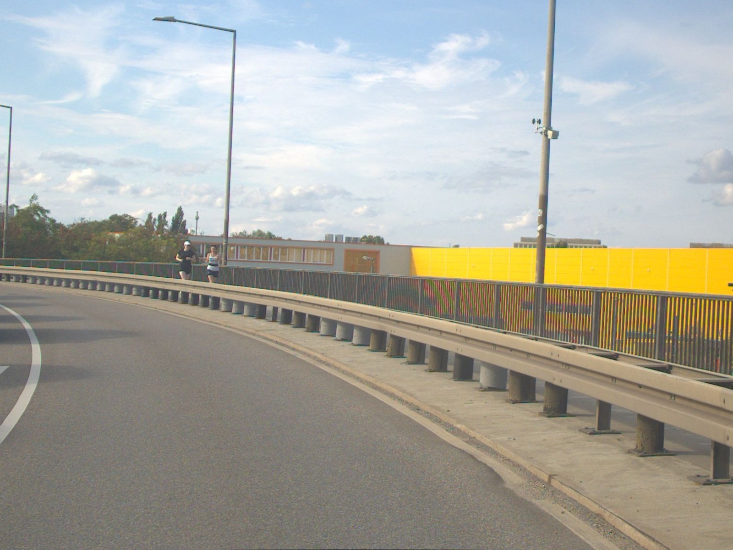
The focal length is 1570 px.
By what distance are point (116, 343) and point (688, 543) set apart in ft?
59.3

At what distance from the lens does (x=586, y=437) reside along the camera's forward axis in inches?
474

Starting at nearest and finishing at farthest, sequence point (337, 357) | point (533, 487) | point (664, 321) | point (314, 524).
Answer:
point (314, 524) < point (533, 487) < point (664, 321) < point (337, 357)

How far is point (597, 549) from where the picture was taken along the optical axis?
797 centimetres

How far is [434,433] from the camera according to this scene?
1308cm

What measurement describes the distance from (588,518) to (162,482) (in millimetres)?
2859

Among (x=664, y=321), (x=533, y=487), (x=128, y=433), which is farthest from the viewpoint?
(x=664, y=321)

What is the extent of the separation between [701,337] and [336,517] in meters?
10.0

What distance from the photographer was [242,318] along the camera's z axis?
32.4 metres

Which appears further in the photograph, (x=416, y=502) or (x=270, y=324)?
(x=270, y=324)

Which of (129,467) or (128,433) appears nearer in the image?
(129,467)

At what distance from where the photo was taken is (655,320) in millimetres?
19629

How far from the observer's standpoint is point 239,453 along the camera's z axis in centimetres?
1169

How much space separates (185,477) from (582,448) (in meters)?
2.94

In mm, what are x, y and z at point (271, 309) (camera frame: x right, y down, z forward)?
(-1990, 715, 33062)

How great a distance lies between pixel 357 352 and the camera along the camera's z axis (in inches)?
878

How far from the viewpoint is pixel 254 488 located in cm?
995

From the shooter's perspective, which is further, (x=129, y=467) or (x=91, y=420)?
(x=91, y=420)

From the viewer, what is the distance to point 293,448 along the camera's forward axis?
39.8 ft

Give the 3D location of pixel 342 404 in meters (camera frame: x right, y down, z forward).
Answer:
(-0.24, 1.29, 15.76)

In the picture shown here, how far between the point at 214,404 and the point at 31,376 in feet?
13.9

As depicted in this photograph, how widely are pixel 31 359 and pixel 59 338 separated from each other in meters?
5.02

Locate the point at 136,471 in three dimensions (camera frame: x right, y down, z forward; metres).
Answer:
(-1.59, 1.35, 10.86)
